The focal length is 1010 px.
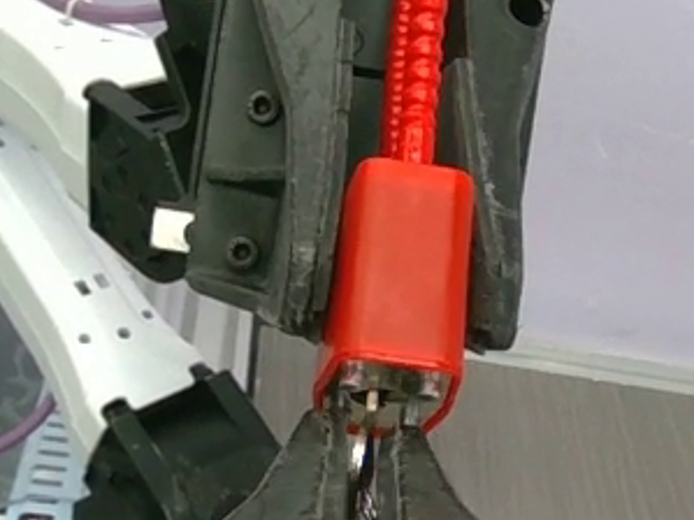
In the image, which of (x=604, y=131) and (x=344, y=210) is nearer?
(x=344, y=210)

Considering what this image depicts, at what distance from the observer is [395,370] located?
0.424ft

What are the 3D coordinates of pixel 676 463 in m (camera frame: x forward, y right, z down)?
(0.715, 0.241, 0.148)

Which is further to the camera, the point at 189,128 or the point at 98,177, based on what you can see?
the point at 98,177

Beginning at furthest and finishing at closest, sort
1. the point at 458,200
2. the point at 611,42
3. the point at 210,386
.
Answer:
the point at 611,42, the point at 210,386, the point at 458,200

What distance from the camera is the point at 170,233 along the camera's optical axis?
0.738ft

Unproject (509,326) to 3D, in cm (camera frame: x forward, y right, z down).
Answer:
(14.1, 2.3, 0.9)

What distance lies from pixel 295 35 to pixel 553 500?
544 millimetres

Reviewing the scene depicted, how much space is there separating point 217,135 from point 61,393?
0.991ft

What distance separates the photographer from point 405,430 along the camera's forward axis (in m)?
0.132

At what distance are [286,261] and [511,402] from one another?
60.7 cm

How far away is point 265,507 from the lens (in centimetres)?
10.4

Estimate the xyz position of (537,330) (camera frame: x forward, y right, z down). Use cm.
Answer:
(85.3, 16.3, 6.1)

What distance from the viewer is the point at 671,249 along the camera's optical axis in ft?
2.616

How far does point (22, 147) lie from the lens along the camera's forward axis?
50.0 cm

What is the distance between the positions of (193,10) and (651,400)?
562 millimetres

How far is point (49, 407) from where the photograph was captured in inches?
24.53

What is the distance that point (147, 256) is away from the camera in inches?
14.05

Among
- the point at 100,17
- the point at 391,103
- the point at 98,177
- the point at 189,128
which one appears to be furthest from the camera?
the point at 100,17

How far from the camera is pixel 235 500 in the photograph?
0.436 m

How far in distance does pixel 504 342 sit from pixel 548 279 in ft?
2.271

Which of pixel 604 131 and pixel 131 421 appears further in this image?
pixel 604 131

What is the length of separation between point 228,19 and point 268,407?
488 millimetres
